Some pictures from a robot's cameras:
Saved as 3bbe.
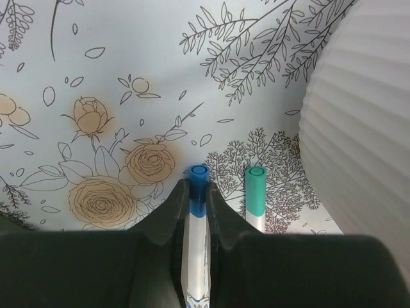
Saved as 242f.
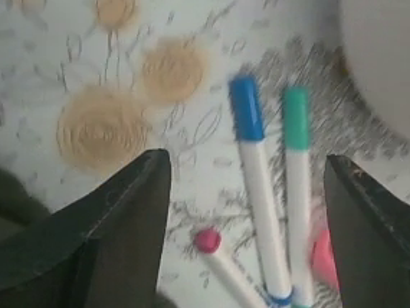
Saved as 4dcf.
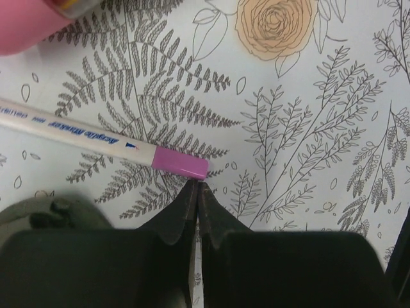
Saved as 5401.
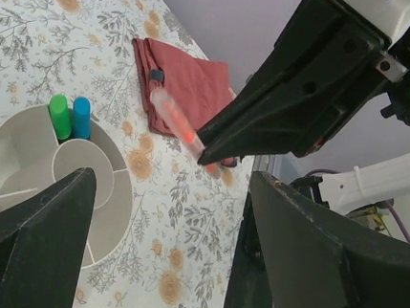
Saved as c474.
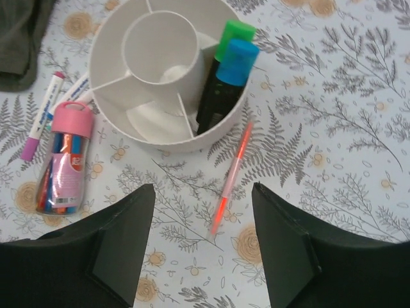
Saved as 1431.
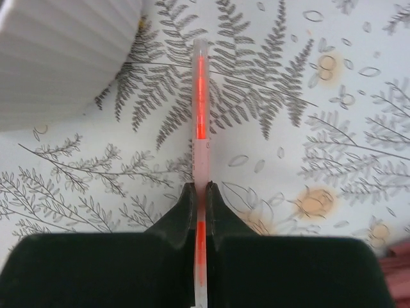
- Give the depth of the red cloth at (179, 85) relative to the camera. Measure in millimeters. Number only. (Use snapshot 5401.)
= 635
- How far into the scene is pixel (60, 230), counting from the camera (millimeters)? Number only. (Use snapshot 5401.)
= 105
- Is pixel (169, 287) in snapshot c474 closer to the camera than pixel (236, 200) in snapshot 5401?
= yep
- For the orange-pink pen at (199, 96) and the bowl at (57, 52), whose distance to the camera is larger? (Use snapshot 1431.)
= orange-pink pen
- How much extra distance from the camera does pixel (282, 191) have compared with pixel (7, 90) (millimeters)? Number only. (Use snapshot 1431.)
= 85
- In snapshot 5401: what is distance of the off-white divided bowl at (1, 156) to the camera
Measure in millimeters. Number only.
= 345
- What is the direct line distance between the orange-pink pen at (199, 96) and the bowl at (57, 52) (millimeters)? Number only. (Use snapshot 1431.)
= 81
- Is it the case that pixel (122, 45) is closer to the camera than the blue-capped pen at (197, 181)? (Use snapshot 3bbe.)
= yep
